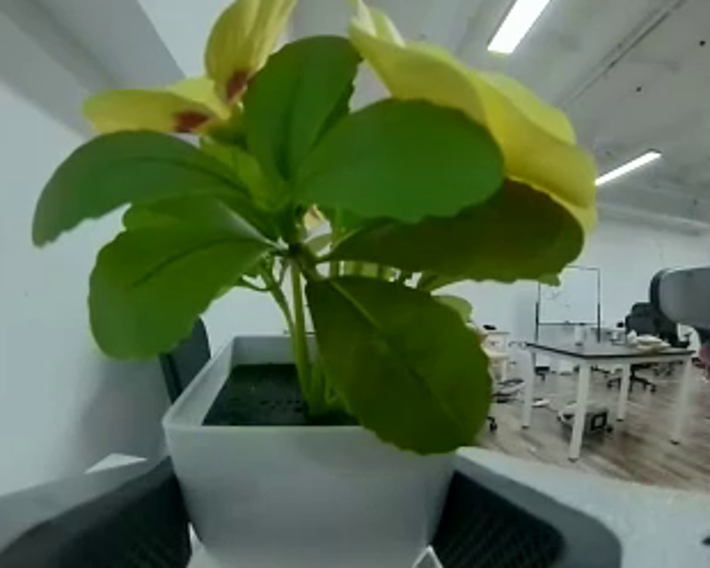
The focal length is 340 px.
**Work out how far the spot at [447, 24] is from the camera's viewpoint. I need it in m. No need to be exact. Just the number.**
2.6

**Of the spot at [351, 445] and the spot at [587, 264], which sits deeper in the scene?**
spot at [587, 264]

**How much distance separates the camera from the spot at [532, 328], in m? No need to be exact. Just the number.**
5.6

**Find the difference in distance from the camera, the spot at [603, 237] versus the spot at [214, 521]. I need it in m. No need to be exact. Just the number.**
5.6

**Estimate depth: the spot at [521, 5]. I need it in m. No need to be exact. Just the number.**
1.7

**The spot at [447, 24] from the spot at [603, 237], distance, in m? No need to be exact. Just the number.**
5.0

